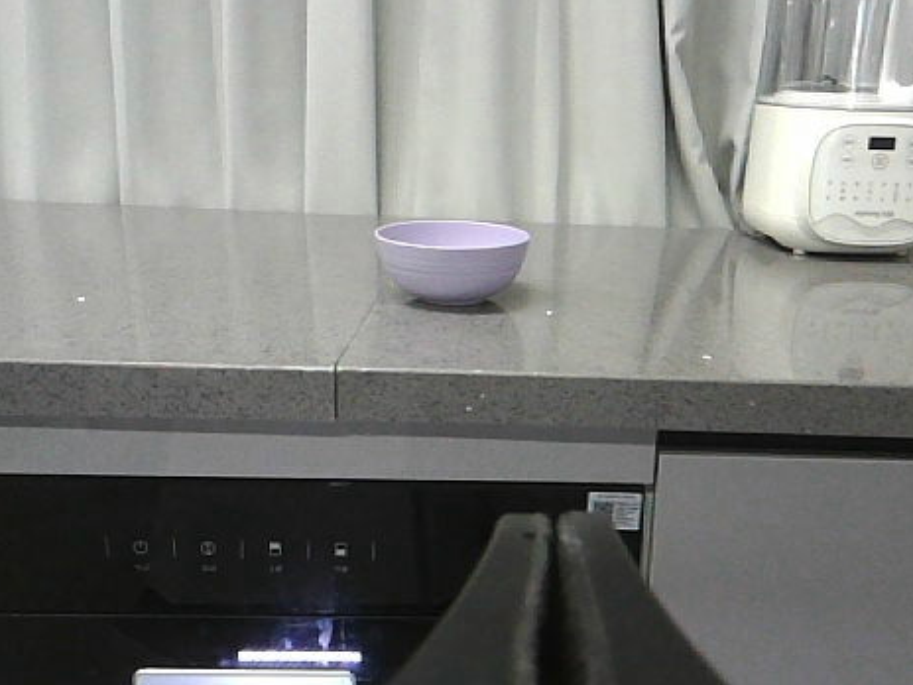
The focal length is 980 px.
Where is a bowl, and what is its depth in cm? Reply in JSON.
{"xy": [447, 262], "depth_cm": 79.0}
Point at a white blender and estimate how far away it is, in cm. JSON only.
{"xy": [845, 154], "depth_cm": 106.2}
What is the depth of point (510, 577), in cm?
9.8
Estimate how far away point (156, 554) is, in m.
0.71
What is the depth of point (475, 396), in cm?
67.3
